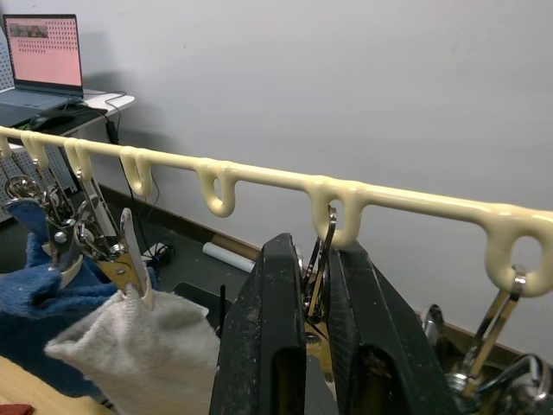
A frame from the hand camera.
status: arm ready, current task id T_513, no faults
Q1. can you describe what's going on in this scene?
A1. a cream-coloured rail with loops runs across the view in front of a plain pale wall, with metal clips hanging from it. a blue cloth and a white cloth hang from clips on the left, and the dark gripper jaws are in the middle near another clip. there's also an open laptop on a small table in the back left.

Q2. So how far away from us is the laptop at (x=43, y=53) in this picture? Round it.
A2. 42 inches.

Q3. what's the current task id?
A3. the current task id is T_513.

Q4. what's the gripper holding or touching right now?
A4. it looks to have a metal clip hanging from the rail between its jaws.

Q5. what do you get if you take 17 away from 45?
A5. you get 28.

